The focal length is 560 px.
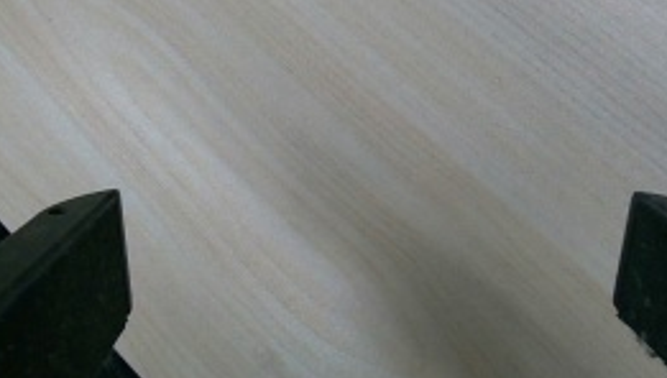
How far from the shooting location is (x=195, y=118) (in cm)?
16.3

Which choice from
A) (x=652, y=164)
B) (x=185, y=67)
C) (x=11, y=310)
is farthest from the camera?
(x=185, y=67)

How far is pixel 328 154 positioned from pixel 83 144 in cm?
7.8

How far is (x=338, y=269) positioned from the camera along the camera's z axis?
0.15 metres

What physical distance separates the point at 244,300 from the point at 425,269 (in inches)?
2.06

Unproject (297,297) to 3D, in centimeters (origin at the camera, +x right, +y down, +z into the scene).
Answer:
(-1.0, 3.1, 15.7)

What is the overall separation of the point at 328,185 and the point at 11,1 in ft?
0.39

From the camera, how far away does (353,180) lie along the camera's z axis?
154 mm

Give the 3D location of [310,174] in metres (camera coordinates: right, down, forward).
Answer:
(-0.007, -0.004, 0.156)

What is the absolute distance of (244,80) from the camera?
0.16 metres

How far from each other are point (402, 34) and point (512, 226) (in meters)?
0.06

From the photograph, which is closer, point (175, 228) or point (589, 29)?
point (589, 29)

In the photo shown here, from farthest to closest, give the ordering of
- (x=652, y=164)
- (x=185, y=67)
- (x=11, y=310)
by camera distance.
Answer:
1. (x=185, y=67)
2. (x=652, y=164)
3. (x=11, y=310)

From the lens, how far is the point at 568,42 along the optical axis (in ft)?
0.47

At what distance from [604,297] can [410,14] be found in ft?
0.29

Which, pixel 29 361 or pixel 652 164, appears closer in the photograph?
pixel 29 361

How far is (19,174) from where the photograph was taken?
0.17 m

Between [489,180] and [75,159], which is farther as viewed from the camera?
[75,159]

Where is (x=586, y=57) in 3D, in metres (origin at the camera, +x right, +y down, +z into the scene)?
(0.065, -0.034, 0.142)

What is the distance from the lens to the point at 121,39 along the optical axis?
167mm

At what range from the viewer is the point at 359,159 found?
154mm

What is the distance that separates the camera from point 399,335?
15.2 cm

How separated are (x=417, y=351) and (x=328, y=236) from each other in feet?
0.13
